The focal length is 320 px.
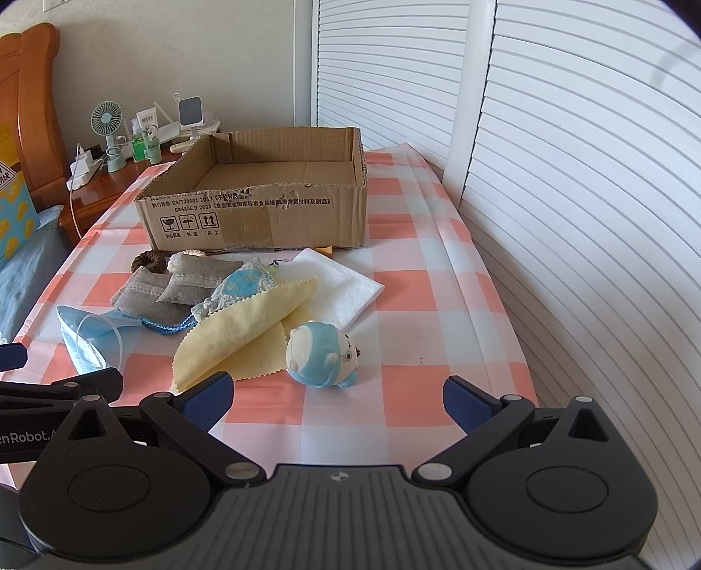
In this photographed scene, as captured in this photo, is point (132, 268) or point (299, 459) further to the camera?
point (132, 268)

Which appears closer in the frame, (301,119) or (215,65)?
(215,65)

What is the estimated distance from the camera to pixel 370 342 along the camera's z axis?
0.875ft

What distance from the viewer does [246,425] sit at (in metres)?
0.21

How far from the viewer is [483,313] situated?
290mm

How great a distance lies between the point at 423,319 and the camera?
0.28 meters

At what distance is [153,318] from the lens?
0.27 meters

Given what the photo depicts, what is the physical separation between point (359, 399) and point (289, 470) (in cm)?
17.7

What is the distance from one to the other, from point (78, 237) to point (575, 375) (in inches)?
40.75

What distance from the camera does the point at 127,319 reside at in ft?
0.85

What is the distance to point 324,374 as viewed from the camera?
21.3 cm

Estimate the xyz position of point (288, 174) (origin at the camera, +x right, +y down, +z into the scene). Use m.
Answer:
(-0.078, -0.195, 0.472)

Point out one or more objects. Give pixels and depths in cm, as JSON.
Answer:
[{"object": "patterned blue sachet", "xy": [241, 285], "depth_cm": 26.1}, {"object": "white cloth", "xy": [342, 290], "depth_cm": 29.8}, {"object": "blue face mask", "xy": [83, 338], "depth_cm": 20.7}, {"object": "yellow cloth", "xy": [246, 333], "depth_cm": 24.1}, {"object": "round blue toy", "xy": [322, 355], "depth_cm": 21.1}, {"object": "empty cardboard box", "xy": [259, 215], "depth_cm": 32.0}]

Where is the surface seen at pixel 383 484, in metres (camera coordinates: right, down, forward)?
(0.008, 0.034, 0.053)

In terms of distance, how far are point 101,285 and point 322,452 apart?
1.065 feet

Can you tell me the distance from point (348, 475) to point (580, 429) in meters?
0.07

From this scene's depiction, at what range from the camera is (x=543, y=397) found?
0.42 meters
